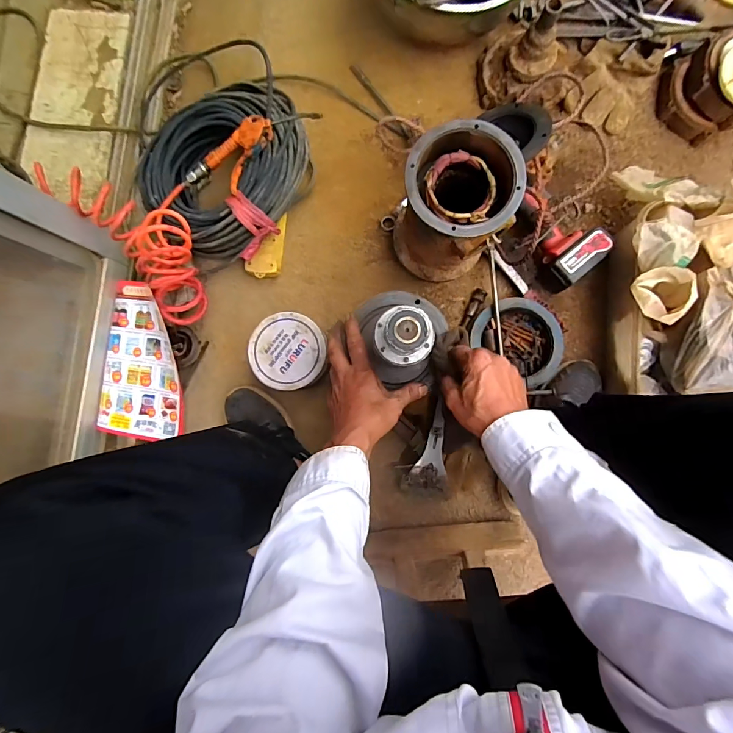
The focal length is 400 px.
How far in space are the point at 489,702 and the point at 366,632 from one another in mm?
101

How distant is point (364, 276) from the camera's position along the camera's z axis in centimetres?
69.6

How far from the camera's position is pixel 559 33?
0.725 meters

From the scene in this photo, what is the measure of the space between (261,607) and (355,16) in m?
0.895

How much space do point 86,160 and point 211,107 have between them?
303 mm

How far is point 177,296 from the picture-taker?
0.689 m

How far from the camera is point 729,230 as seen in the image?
554mm

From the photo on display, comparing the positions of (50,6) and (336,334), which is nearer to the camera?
(336,334)

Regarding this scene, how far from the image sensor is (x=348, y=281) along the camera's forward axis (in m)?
0.697

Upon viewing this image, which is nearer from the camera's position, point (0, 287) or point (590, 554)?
point (590, 554)

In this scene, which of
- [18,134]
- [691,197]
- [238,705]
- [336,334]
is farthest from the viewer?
[18,134]

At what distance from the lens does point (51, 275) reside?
599 mm

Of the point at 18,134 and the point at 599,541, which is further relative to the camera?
the point at 18,134

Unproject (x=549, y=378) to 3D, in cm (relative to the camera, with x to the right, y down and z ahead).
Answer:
(29.2, 1.9, 64.3)

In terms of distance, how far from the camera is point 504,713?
0.225 m

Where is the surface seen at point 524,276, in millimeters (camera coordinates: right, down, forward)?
(265, -151, 673)

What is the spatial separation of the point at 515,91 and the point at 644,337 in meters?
0.455

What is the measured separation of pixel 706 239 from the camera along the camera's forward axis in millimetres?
562

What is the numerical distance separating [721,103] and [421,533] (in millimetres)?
841

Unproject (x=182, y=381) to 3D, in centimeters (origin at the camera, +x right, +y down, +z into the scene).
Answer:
(-31.4, 2.5, 68.4)

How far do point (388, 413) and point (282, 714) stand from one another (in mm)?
278

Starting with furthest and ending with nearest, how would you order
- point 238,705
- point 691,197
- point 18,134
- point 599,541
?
point 18,134, point 691,197, point 599,541, point 238,705

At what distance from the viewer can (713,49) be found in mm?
636
